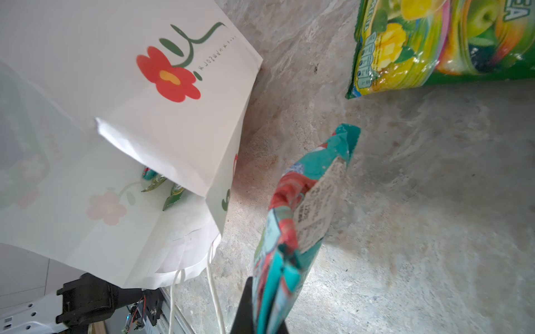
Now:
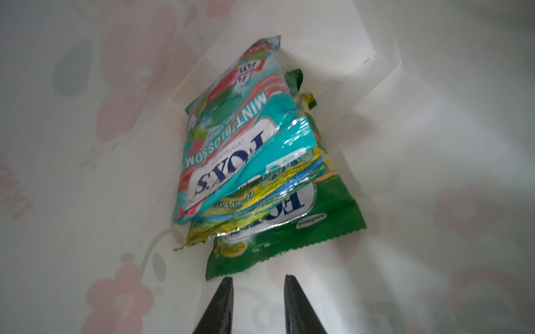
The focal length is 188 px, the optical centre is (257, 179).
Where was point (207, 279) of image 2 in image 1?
[163, 210]
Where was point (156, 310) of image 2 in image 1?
[129, 218]
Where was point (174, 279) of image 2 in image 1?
[141, 207]
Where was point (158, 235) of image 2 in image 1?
[132, 185]
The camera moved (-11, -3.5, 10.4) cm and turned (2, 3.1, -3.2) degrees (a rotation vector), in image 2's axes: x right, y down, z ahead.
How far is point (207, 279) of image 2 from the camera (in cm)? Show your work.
Match in image 1: (163, 210)
Lens distortion: small, but non-square pixels can throw off triangulation
Estimated depth ≈ 15.6 cm
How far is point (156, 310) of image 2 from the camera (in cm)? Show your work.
Match in image 1: (129, 218)
Lens distortion: small, but non-square pixels can throw off triangulation
Estimated depth ≈ 11.9 cm
